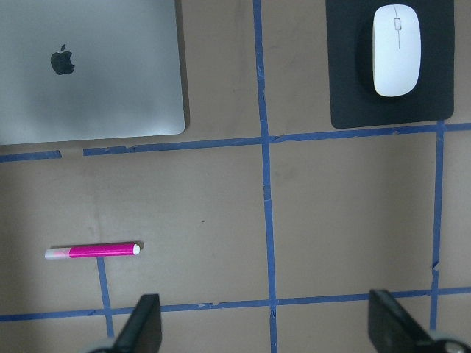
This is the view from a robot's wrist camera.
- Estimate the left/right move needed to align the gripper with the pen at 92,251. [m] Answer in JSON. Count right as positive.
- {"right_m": -0.218}
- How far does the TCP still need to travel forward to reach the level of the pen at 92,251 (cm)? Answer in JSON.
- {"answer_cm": 31.7}
